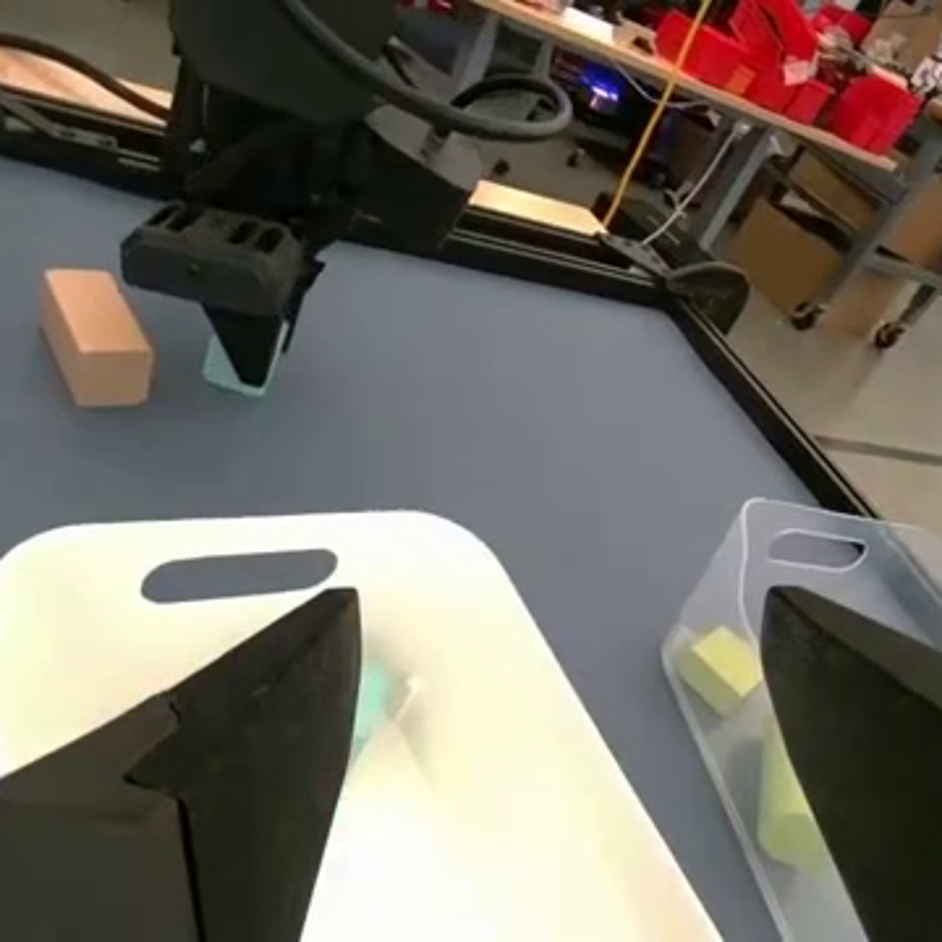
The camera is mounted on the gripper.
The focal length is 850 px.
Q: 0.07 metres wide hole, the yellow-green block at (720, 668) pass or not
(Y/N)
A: Y
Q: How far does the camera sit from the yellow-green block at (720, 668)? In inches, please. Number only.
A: 13.0
